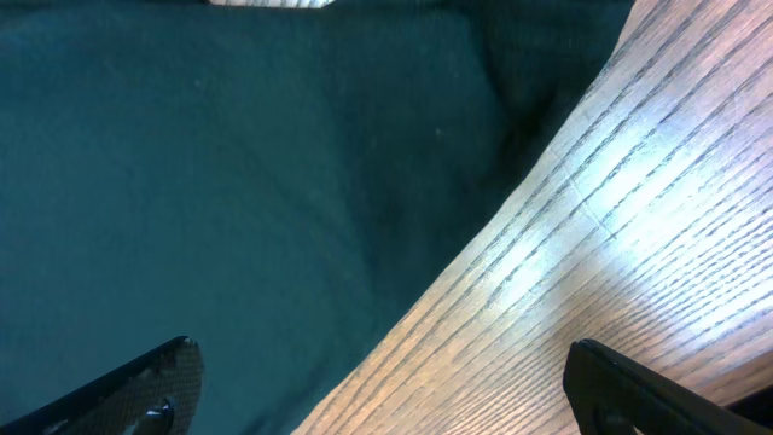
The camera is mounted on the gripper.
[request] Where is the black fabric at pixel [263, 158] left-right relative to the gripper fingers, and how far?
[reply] left: 5.6 cm
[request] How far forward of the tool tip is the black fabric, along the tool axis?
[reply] 10.4 cm
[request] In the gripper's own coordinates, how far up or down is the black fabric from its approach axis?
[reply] up: 2.0 cm
